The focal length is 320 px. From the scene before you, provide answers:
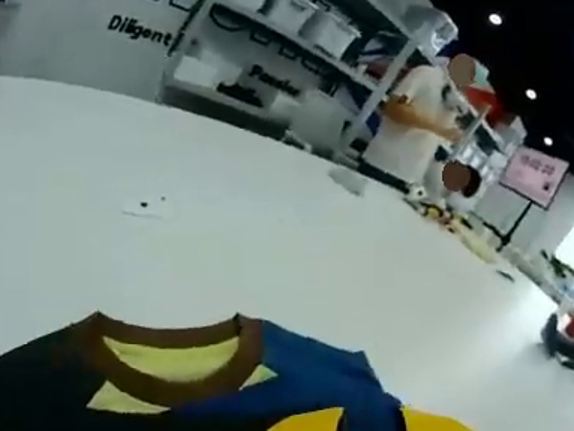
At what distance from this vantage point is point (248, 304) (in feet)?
0.927

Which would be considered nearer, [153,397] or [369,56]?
[153,397]

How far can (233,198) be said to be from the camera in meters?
0.481

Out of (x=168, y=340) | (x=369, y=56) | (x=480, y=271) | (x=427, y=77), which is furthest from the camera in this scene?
(x=369, y=56)

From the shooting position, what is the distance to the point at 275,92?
7.394 ft

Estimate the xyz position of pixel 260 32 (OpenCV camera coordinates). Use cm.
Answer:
(-31.2, -149.8, 229.6)

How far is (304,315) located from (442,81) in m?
1.505

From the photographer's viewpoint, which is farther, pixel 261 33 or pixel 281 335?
pixel 261 33

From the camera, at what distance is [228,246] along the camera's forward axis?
35.7cm

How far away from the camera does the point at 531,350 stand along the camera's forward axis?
471mm

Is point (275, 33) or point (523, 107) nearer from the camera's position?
point (275, 33)

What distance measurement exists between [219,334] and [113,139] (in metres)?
0.410

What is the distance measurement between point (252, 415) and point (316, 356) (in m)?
0.092

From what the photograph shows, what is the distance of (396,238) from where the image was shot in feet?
2.290

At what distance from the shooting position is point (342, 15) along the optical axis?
8.115 ft

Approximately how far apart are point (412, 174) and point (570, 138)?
172.20 inches

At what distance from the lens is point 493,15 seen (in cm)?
236.8

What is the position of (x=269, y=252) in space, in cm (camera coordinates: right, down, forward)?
(-2.2, 4.4, 38.6)

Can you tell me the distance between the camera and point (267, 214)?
48.4 centimetres

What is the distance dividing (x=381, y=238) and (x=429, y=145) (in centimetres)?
105.9

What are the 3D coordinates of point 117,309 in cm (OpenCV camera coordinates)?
(-13.2, 6.1, 20.9)

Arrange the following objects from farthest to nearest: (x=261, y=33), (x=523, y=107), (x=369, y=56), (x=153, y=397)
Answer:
(x=523, y=107) → (x=369, y=56) → (x=261, y=33) → (x=153, y=397)

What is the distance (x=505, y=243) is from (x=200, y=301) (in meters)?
2.185
